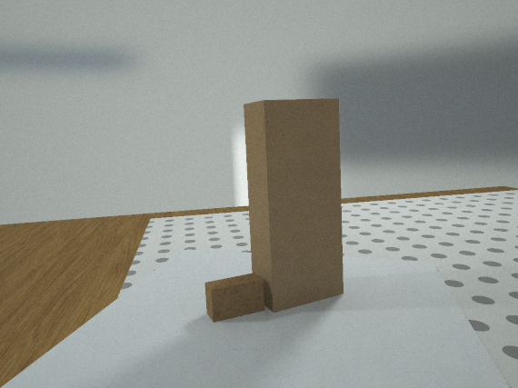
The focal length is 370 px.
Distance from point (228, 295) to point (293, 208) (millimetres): 131 mm
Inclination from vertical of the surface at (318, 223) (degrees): 0 deg
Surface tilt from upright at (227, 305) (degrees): 0 deg
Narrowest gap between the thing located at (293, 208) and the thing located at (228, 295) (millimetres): 4 mm
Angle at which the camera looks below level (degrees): 10 deg
